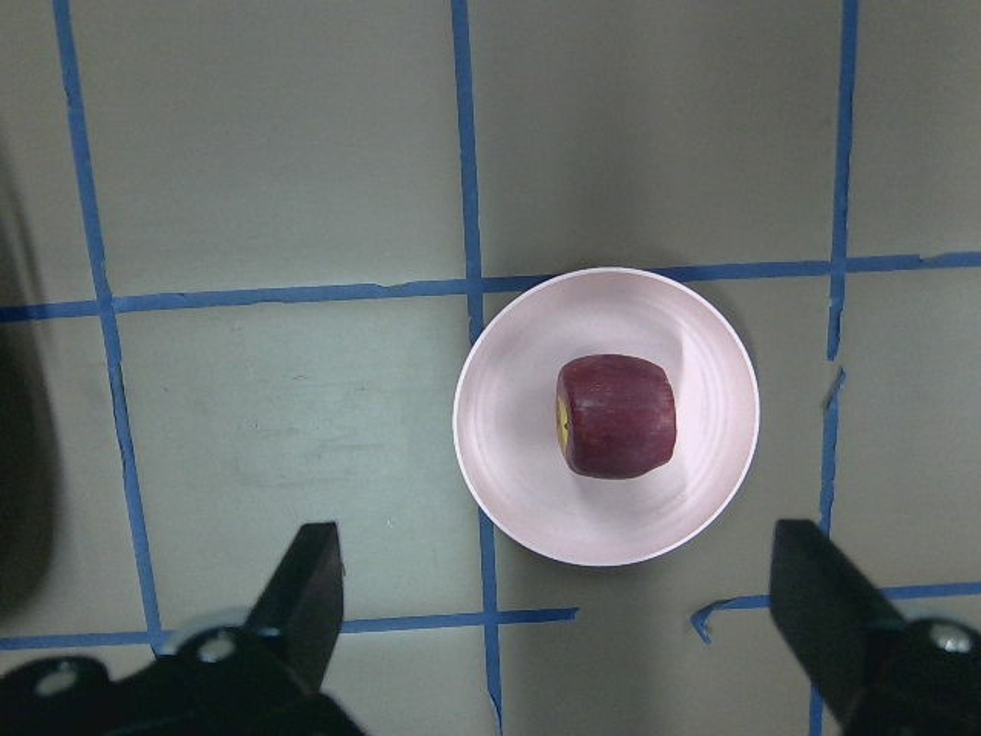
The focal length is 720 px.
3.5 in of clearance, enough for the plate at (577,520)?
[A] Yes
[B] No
B
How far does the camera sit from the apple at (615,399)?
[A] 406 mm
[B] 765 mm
A
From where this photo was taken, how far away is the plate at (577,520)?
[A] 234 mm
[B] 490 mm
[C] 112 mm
B
